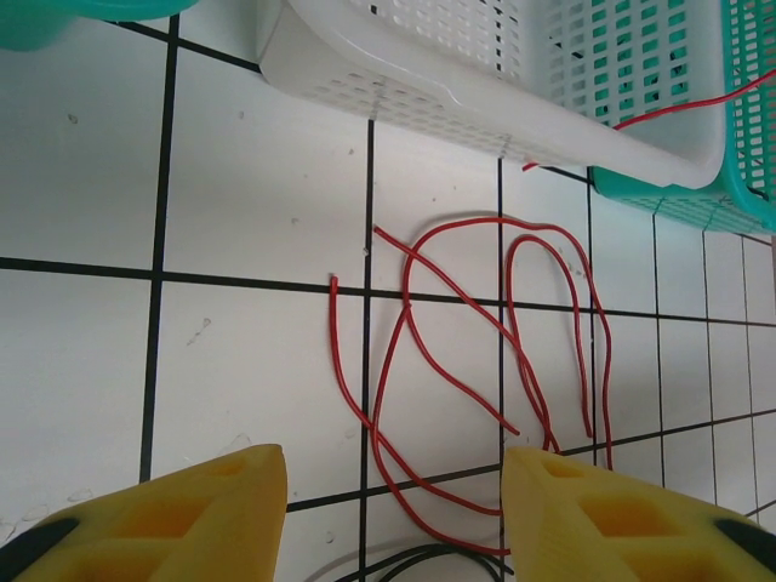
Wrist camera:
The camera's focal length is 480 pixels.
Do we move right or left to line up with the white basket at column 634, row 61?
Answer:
right
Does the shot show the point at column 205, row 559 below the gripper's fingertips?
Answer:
yes
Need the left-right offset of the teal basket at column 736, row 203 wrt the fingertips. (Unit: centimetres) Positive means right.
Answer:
20
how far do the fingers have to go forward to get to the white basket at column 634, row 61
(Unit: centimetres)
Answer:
25
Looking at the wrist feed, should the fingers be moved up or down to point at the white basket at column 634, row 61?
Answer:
up
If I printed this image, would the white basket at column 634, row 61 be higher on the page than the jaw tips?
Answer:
yes
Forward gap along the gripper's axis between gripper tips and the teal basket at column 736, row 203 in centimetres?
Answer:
20
